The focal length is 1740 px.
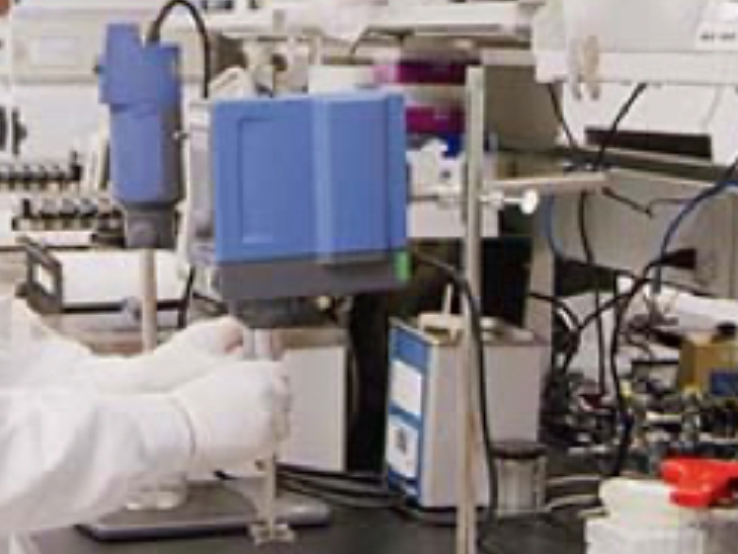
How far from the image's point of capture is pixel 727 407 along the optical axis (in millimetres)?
2335

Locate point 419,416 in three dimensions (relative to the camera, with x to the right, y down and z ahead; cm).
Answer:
(6, 17, 213)

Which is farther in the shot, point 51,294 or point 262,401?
point 51,294

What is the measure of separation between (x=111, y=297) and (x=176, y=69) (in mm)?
582

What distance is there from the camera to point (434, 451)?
2.13 m

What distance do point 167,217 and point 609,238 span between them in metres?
0.59

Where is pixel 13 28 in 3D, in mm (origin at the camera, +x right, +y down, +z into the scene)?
(-769, -538, 3716)

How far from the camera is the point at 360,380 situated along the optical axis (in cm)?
235

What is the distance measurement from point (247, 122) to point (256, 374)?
24cm

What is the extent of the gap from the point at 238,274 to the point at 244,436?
0.15 m

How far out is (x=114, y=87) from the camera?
2187 millimetres

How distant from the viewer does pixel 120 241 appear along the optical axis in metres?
2.88

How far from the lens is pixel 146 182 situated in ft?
6.92

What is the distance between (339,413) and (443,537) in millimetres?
309

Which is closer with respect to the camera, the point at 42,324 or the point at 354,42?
the point at 354,42

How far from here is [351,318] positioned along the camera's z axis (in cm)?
234

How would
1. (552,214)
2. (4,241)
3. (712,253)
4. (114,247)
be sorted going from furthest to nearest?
1. (4,241)
2. (114,247)
3. (552,214)
4. (712,253)

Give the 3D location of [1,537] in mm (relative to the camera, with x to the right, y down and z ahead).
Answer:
(-351, 249, 1641)

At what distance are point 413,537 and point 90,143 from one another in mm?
1804

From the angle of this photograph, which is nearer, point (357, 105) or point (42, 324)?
point (357, 105)

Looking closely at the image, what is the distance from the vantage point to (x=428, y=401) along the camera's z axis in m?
2.11

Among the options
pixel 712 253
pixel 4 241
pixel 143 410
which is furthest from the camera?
pixel 4 241

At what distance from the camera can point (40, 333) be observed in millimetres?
2662
